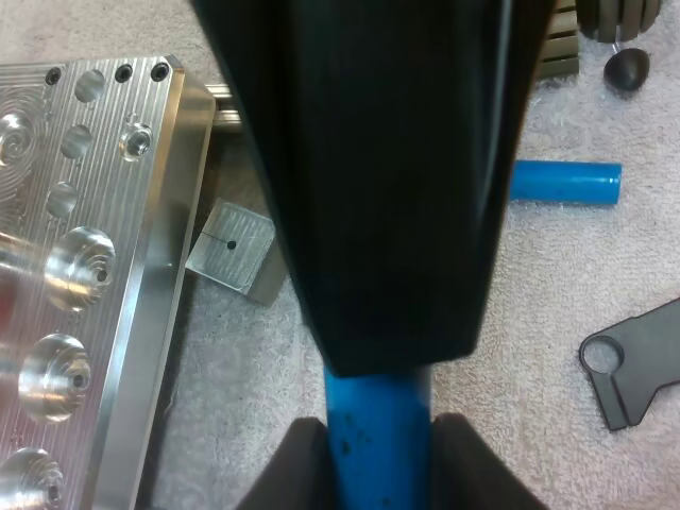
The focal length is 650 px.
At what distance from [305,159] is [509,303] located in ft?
0.792

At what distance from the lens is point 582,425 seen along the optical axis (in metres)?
0.275

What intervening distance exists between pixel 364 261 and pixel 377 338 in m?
0.011

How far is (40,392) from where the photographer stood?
0.996 ft

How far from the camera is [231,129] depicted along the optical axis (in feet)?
1.144

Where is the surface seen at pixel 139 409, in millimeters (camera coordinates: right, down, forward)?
(-101, 67, 307)

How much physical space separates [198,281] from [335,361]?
281 mm

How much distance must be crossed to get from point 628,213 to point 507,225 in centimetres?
5.2

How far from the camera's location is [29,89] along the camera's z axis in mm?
347

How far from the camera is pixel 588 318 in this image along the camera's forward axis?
28.4 centimetres

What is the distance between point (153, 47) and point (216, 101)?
89 mm

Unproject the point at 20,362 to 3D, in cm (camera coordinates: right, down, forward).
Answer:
(-15.7, 4.5, 30.7)

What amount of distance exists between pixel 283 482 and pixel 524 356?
228 mm

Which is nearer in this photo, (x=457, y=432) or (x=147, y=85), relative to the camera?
(x=457, y=432)

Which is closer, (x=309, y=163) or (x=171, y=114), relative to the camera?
(x=309, y=163)

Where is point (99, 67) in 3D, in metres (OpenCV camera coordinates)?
(-0.131, -0.103, 0.335)

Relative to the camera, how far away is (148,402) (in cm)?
31.2

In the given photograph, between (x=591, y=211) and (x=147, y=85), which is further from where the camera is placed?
(x=147, y=85)

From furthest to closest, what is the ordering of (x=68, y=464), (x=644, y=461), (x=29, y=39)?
(x=29, y=39) → (x=68, y=464) → (x=644, y=461)

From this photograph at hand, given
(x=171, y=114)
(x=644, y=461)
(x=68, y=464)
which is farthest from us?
(x=171, y=114)

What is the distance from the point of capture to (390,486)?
91 millimetres

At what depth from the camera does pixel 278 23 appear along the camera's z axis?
0.062m

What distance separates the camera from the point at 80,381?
299 millimetres
